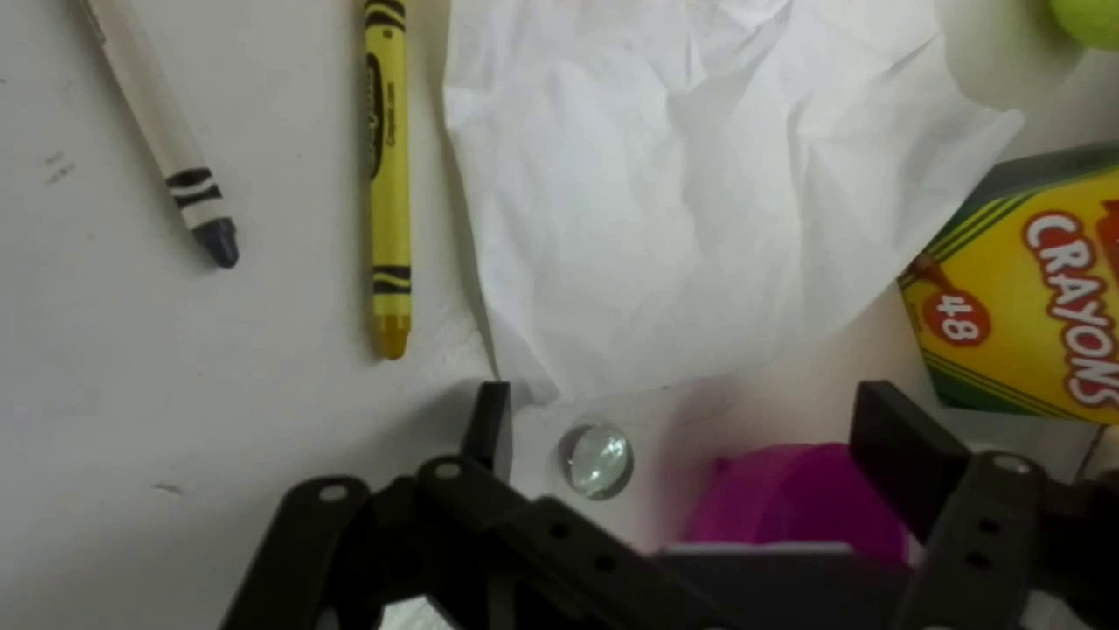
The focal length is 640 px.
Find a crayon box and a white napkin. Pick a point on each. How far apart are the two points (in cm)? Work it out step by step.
Crayon box: at (1032, 297), depth ≈ 18.7 cm
White napkin: at (664, 209), depth ≈ 18.4 cm
Offset in the image plane ≈ 11.0 cm
Depth offset = 18.7 − 18.4 = 0.3 cm
Straight-line distance = √(offset in the image plane² + depth offset²) = √(11.0² + 0.3²) = 11.0 cm
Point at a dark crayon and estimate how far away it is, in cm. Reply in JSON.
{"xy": [167, 130], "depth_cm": 12.9}
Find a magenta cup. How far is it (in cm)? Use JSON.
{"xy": [808, 491], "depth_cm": 17.7}
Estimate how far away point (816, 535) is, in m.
0.180
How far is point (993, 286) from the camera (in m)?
0.195
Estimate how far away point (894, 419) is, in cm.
13.9
